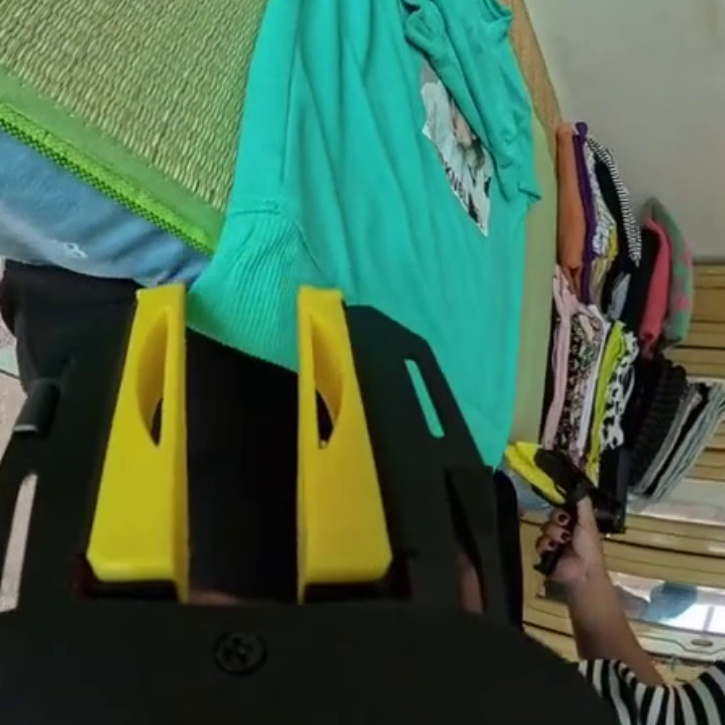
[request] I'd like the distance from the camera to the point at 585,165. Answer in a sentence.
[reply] The distance between the camera and the point at 585,165 comes out to 144.3 cm.
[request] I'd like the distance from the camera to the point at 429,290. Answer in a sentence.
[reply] The distance between the camera and the point at 429,290 comes out to 56.7 cm.
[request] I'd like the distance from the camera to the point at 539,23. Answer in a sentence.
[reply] The distance between the camera and the point at 539,23 comes out to 127.6 cm.
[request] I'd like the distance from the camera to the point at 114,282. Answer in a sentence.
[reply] The distance between the camera and the point at 114,282 comes out to 34.6 cm.
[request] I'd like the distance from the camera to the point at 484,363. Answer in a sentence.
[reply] The distance between the camera and the point at 484,363 comes out to 79.4 cm.
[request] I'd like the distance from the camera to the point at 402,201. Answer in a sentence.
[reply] The distance between the camera and the point at 402,201 comes out to 47.8 cm.
